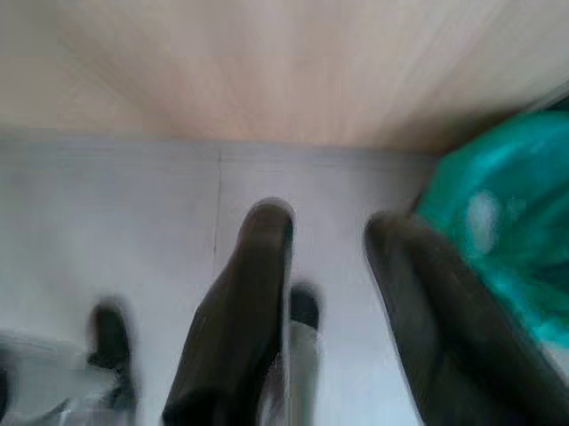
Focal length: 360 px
What's the range from the camera to pixel <376, 272>? Measure in cm.
Answer:
Pixel <376, 272> sits about 9.4 cm away.
how much further back is pixel <116, 294> compared to the teal bag seen at <507, 231>
Measure in cm.
Answer:
Roughly 15.4 cm.
For this image, determine the depth of pixel <268, 146>. Measure in cm.
Answer:
It's 58.5 cm away.
Depth reading at pixel <319, 91>? Measure in cm.
Answer:
It's roughly 35.9 cm from the lens.
Who's farther from the camera here, pixel <213, 157> or pixel <256, 60>?
Answer:
It's pixel <213, 157>.
what depth is pixel <328, 224> at
Measure in cm.
Answer:
Around 61.8 cm.
